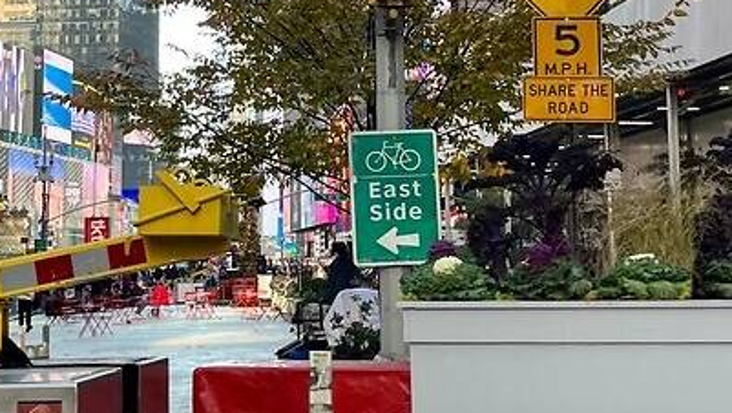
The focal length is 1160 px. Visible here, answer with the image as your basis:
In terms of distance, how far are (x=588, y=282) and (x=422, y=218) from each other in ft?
7.81

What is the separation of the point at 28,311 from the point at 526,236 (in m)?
24.1

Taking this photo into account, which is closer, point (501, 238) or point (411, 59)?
point (501, 238)

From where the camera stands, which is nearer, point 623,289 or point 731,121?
point 623,289

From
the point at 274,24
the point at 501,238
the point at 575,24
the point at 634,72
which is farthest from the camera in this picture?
the point at 634,72

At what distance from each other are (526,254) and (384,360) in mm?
2872

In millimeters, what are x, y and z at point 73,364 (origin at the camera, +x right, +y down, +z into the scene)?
(-1462, 792, 5717)

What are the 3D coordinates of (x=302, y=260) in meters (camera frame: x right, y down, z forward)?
(-4.41, 3.70, 79.42)

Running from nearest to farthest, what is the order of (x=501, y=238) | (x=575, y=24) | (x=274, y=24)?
(x=501, y=238)
(x=575, y=24)
(x=274, y=24)

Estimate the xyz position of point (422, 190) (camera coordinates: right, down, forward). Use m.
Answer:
(0.34, -0.10, 7.08)

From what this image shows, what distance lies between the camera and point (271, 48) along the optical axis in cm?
1191

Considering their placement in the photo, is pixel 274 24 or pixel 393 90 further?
pixel 274 24

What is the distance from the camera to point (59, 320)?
131 ft

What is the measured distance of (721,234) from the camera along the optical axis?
207 inches

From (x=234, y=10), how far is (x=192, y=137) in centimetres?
147

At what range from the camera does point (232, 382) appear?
8.02m

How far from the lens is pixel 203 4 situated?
12.2 m

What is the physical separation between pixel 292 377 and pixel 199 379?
652 mm

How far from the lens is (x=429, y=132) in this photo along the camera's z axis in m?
7.11

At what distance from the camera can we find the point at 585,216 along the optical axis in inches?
297

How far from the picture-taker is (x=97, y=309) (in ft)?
123

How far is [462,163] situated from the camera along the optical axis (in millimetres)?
13458

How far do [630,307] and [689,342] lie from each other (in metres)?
0.25
